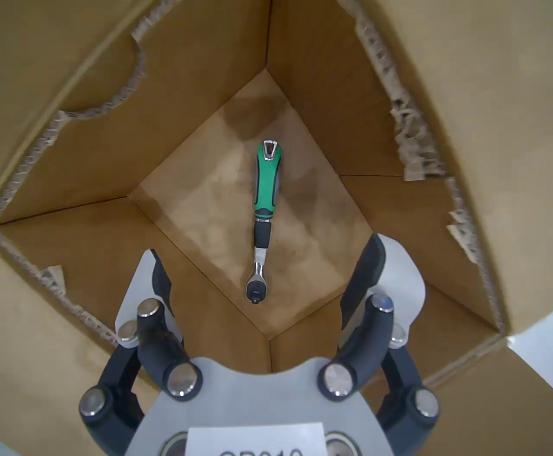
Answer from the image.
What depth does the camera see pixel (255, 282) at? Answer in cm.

26.4 centimetres

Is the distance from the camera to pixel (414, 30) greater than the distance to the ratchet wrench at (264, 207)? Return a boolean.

false

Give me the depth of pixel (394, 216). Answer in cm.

20.3 centimetres

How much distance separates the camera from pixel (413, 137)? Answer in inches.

4.7 inches

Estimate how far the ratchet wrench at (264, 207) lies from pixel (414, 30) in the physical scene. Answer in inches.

7.4 inches

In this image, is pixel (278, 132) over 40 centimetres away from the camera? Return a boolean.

false

